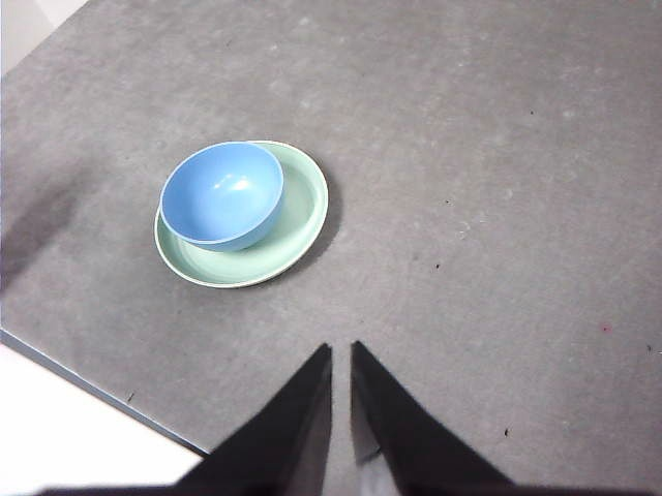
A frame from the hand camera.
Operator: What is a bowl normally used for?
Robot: Holding food
Operator: For this image, determine the depth of the plate at (301, 211).
Robot: Roughly 52.6 cm.
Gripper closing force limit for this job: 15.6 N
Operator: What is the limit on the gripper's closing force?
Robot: 15.6 N
Operator: How far does the camera sit from pixel (254, 240)?
Robot: Roughly 48.7 cm.
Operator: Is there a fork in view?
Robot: No, there isn't.
Operator: What depth does the camera see pixel (312, 102) at?
Robot: Roughly 63.0 cm.
Operator: Which is the far one, the bowl at (222, 194) or pixel (422, 37)?
Robot: Pixel (422, 37).
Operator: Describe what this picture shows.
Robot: A blue bowl sits tilted on a pale green plate on a worn grey surface, with the dark, blurry tips of a gripper at the bottom edge.
